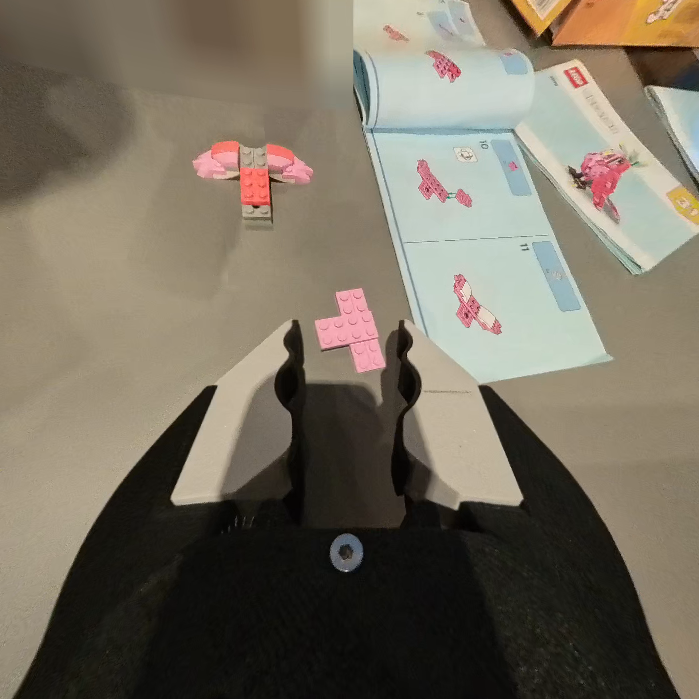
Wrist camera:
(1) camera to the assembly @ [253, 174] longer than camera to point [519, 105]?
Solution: no
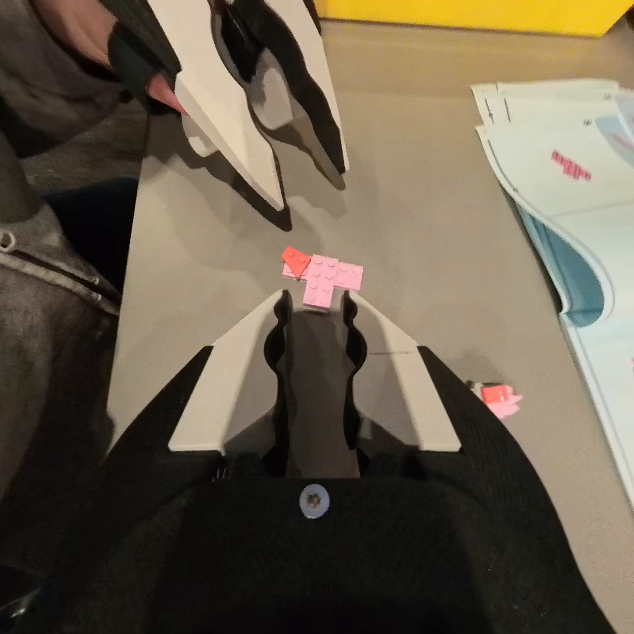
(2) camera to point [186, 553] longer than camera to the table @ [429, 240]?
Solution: no
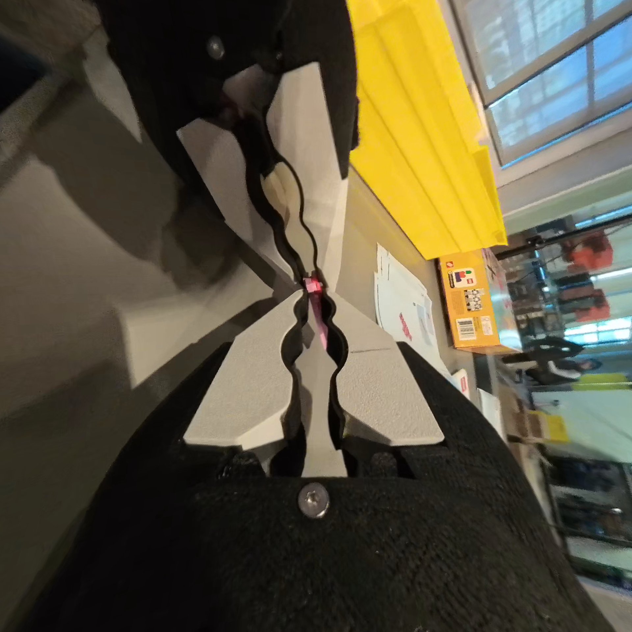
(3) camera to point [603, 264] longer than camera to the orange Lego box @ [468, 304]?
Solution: yes
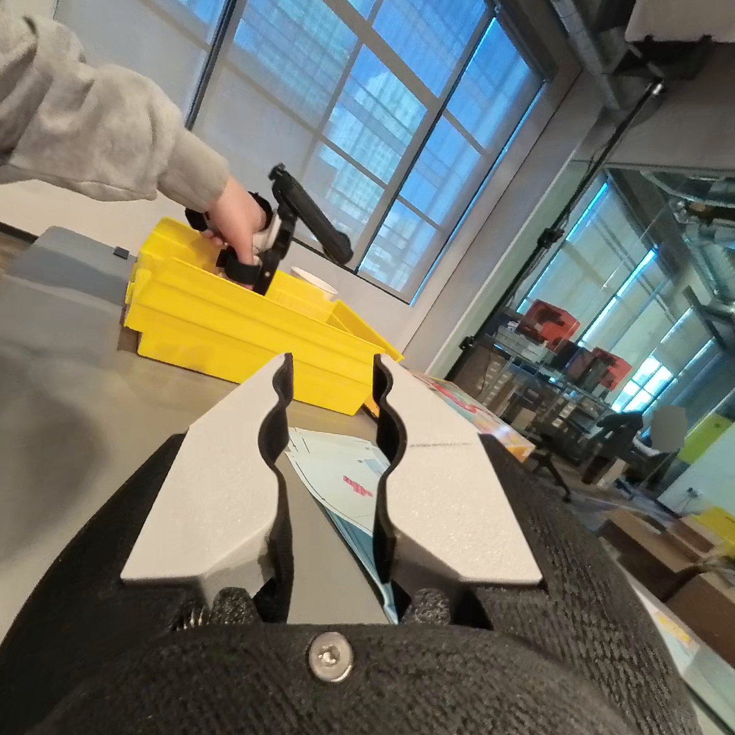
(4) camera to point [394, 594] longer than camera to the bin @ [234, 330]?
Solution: no
